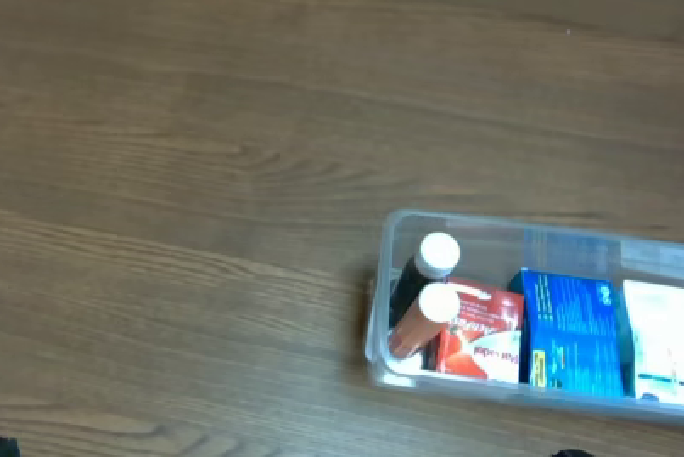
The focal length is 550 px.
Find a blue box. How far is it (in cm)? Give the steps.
Location: (569, 333)
Edges: (523, 338), (616, 328)
Apparent span = sqrt((616 - 523)**2 + (338 - 328)**2) = 94 px
Physical span ~ 8.3 cm
Distance = focal length * physical span / apparent span = 550 * 8.3 / 94 = 48.6 cm
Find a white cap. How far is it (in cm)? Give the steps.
Location: (440, 250)
Edges: (414, 255), (459, 255)
Apparent span = 459 - 414 = 45 px
Physical span ~ 3.1 cm
Distance = focal length * physical span / apparent span = 550 * 3.1 / 45 = 37.9 cm
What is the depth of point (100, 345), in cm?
48.4
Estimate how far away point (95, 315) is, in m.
0.494
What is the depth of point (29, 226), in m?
0.523
